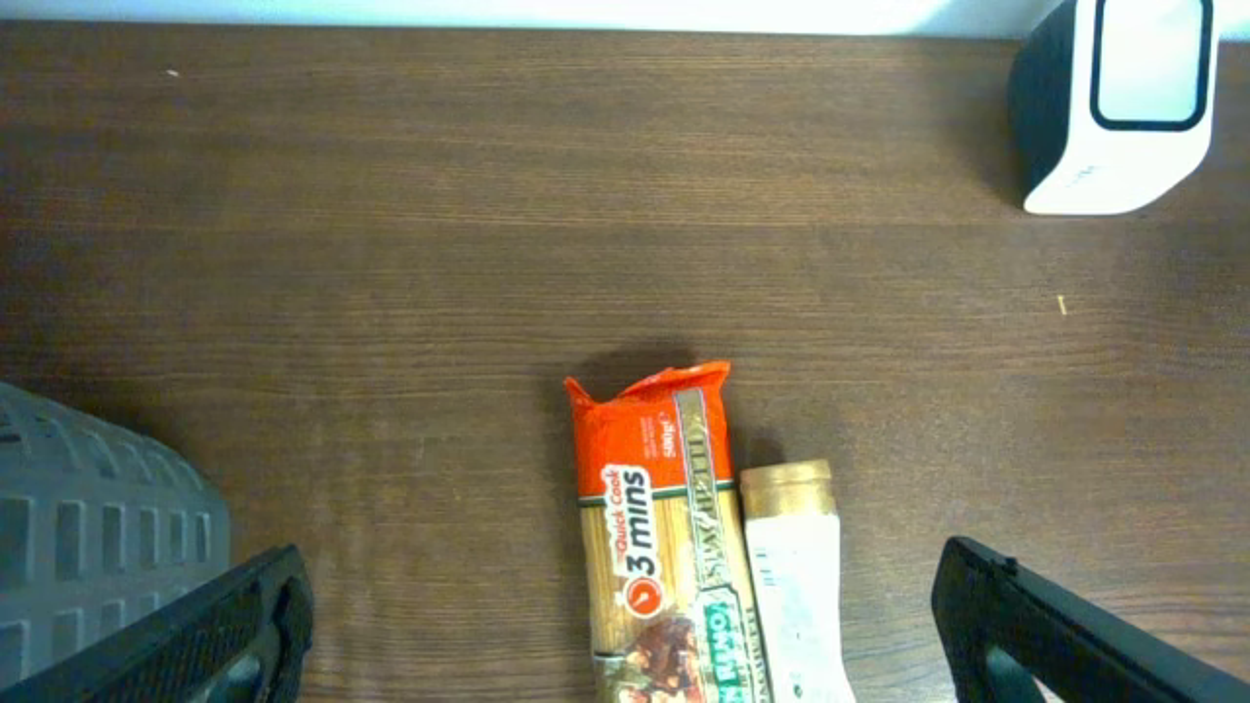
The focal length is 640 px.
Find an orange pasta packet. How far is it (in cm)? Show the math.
Pixel: (674, 625)
Endpoints: (586, 549), (741, 531)
Span in the image = √((741 - 586)² + (549 - 531)²) = 156 px
True span ≈ 8.0 cm
Distance from the camera = focal length × true span / span in the image = 640 × 8.0 / 156 = 32.8 cm
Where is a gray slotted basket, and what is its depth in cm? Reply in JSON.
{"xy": [114, 518], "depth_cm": 23.1}
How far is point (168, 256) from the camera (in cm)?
37.7
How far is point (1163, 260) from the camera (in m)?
0.43
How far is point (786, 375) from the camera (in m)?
0.39
